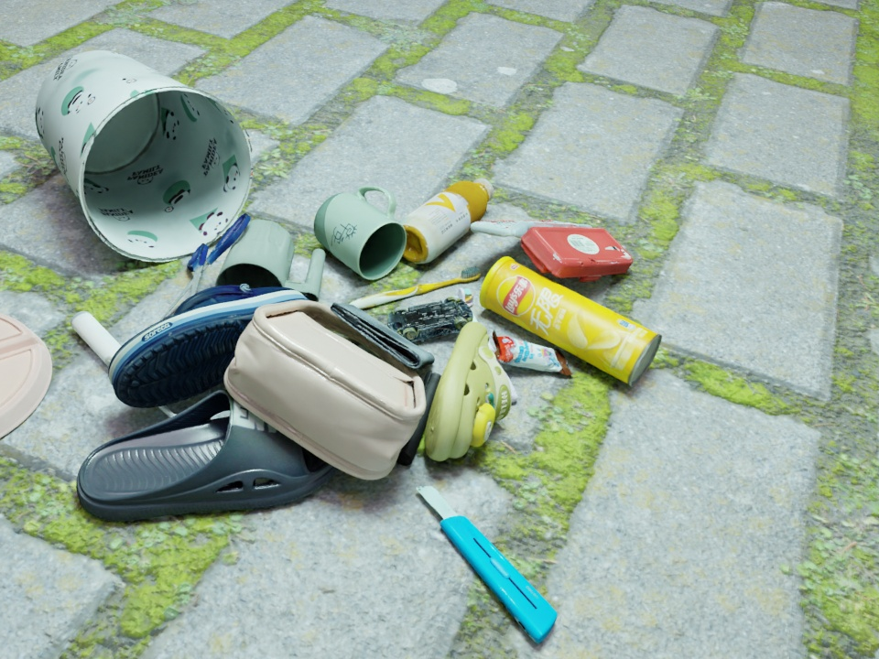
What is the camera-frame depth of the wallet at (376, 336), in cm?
94.4
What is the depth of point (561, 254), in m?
1.076
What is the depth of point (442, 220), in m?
1.131
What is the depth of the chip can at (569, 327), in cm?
101.0
